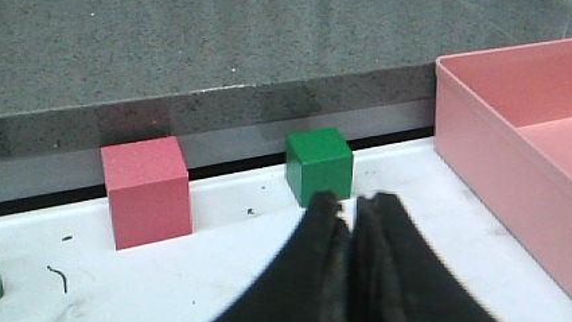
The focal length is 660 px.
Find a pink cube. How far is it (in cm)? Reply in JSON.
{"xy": [143, 173], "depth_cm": 51.9}
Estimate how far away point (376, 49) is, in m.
0.668
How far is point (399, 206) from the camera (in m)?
0.111
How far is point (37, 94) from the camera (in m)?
0.544
